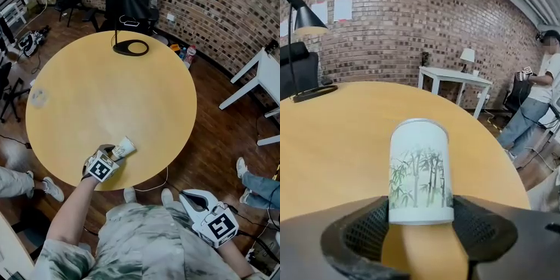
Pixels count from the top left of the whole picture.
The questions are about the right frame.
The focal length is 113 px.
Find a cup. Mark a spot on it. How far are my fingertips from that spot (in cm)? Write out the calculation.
Where the fingertips would meet: at (427, 195), depth ≈ 11.0 cm
Cup: at (419, 173), depth ≈ 8.0 cm
Forward = object depth - fingertip depth = 8.0 - 11.0 = -3.0 cm
Right of the fingertips ≈ -0.9 cm
Down from the fingertips ≈ -3.2 cm
Distance = √(forward² + right² + down²) = √((-3.0)² + (-0.9)² + (-3.2)²) = 4.5 cm
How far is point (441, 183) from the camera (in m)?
0.08
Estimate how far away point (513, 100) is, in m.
1.64
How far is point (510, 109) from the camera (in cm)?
172.7
